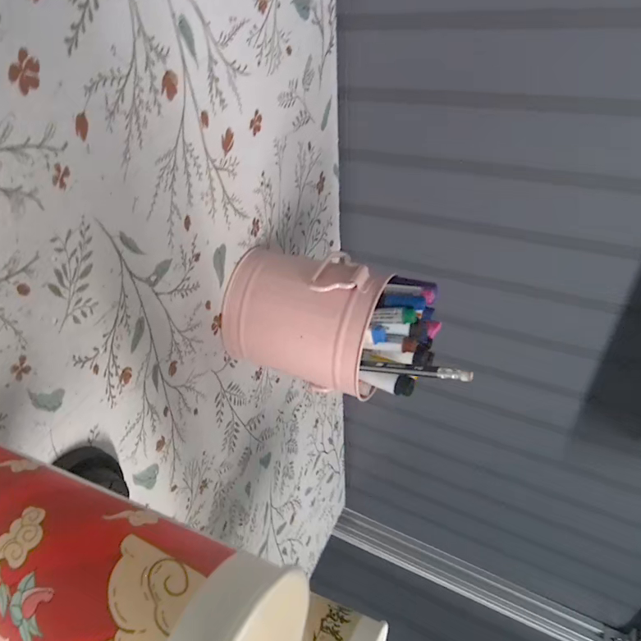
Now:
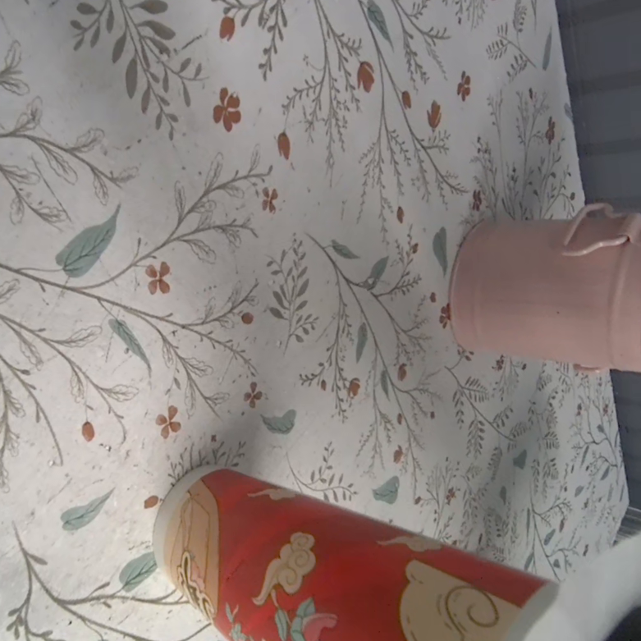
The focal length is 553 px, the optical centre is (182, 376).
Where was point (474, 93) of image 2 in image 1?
[263, 131]
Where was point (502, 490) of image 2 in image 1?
[248, 485]
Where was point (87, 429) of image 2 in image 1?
out of view
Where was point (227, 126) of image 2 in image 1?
[23, 89]
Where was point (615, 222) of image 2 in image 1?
[350, 269]
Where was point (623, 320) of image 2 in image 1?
[344, 351]
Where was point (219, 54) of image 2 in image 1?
[22, 12]
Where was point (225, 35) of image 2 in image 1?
out of view
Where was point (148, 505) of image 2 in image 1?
out of view
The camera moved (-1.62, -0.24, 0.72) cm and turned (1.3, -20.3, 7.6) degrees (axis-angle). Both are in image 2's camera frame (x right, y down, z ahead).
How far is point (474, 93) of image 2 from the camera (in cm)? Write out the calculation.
Match in image 1: (263, 131)
Lens distortion: small, but non-square pixels can throw off triangulation
Depth ≈ 37.4 cm
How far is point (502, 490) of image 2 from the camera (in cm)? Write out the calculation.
Match in image 1: (248, 485)
Lens distortion: small, but non-square pixels can throw off triangulation
Depth ≈ 51.0 cm
